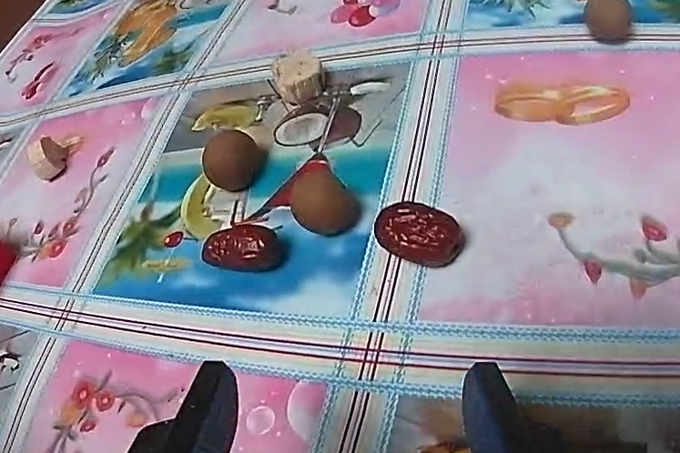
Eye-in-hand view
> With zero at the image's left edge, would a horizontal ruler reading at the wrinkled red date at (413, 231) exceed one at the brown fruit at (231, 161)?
Yes.
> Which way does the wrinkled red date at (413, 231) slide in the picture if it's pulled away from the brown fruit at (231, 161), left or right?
Right.
